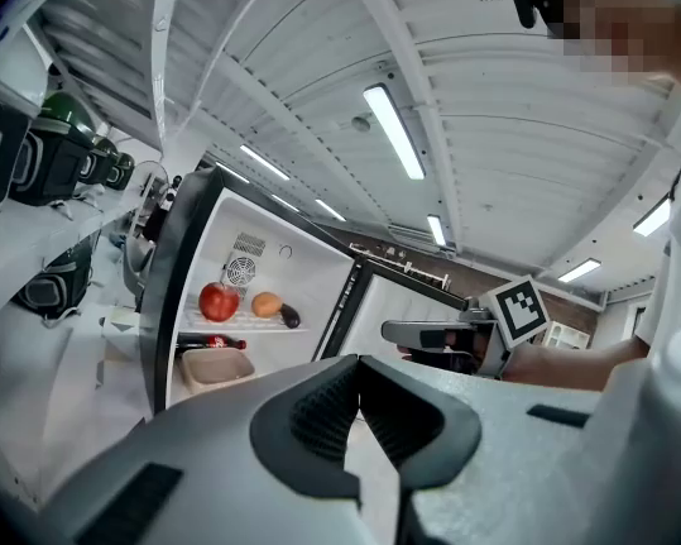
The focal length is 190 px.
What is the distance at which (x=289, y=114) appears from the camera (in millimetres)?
2186

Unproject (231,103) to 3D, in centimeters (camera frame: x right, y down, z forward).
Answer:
(-180.6, -269.2, 221.8)

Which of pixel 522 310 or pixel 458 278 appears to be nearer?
pixel 522 310

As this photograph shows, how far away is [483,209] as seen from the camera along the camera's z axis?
2398mm

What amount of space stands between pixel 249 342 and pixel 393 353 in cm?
44.4

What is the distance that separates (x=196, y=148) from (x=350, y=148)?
12.732 feet

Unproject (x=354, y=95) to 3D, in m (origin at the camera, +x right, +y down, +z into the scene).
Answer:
(0.119, -1.873, 1.560)

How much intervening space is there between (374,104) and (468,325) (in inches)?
70.19

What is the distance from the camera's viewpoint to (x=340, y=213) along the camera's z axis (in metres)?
5.408

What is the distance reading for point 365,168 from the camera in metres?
2.970

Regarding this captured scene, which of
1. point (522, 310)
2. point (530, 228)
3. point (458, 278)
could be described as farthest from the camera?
point (458, 278)

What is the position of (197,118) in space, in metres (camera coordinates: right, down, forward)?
(-2.984, -3.087, 2.724)

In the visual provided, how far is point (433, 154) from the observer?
5.600 feet

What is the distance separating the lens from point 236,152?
3970 mm

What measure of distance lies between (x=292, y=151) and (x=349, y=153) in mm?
1242

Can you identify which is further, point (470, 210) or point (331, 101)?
point (470, 210)

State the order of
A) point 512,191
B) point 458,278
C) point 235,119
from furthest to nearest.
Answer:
point 458,278
point 235,119
point 512,191

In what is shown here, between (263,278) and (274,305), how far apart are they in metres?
0.113

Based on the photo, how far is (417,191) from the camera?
2.890 meters

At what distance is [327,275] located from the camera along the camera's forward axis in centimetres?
56.0

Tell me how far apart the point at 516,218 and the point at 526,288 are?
3.177m

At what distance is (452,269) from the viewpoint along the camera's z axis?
4.294m
